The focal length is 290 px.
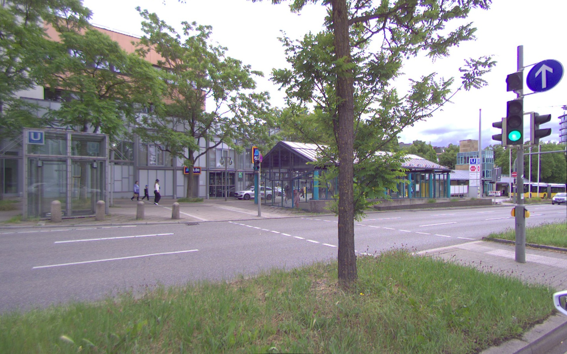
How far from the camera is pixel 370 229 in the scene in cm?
1010

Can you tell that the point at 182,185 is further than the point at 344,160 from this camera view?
Yes

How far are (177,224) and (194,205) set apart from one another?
26.1 feet

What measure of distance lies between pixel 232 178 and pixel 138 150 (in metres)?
9.72

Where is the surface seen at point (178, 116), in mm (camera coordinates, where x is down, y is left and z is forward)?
(-4833, 8536, 23214)

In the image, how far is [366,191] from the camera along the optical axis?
348 cm

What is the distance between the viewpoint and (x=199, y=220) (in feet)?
42.5

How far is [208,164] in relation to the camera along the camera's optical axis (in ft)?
101

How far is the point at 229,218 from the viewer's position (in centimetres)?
1368

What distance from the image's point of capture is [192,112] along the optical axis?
2513 cm

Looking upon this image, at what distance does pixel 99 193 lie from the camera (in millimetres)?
14191

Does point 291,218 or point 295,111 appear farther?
point 291,218

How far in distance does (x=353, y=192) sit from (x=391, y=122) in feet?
3.50

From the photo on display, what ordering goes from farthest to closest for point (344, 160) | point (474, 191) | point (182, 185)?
1. point (474, 191)
2. point (182, 185)
3. point (344, 160)

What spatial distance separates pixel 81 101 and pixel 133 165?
1305cm

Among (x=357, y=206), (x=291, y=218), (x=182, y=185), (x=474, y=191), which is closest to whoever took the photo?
(x=357, y=206)

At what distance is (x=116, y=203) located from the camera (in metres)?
19.1

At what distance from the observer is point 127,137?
2416 centimetres

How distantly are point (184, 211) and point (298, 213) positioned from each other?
6.17m

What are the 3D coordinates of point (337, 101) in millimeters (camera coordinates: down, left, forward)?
(-831, -579, 3233)

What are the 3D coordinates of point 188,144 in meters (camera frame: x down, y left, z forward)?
(-2.52, 7.32, 21.85)

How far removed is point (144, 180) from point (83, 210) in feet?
42.0

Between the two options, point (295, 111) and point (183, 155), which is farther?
point (183, 155)
